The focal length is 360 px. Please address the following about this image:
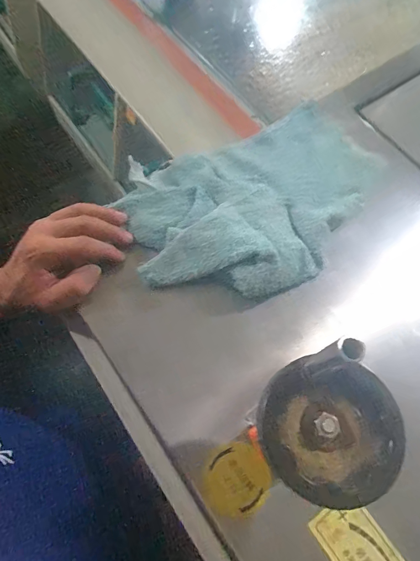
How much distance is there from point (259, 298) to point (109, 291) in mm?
157

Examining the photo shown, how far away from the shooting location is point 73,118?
1.02 meters

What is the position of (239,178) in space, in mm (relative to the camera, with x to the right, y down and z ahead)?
(34, -118, 417)

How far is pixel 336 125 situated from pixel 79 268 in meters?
0.37

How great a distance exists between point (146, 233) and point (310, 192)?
7.47 inches

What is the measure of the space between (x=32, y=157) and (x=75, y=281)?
0.86 metres

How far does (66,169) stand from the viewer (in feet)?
3.53

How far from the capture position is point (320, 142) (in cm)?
45.4

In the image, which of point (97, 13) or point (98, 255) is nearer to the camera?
point (98, 255)

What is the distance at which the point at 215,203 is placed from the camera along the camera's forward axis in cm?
38.7

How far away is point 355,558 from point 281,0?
1.09m

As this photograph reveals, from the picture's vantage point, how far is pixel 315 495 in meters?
0.23

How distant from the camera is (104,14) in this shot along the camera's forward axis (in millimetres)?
937

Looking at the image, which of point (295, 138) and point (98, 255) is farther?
point (295, 138)

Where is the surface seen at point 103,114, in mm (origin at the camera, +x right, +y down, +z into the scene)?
(-307, -478, 1038)

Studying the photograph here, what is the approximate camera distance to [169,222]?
381mm

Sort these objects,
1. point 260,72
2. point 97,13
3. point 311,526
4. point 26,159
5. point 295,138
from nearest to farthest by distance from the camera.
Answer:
point 311,526
point 295,138
point 260,72
point 97,13
point 26,159

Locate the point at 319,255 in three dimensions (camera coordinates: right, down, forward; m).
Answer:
(0.118, -0.027, 0.388)

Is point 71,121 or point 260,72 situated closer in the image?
point 260,72

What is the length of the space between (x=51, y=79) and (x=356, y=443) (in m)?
1.07

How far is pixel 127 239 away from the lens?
1.266 ft

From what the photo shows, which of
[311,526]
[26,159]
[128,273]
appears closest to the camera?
[311,526]

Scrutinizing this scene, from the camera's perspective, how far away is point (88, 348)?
374 millimetres
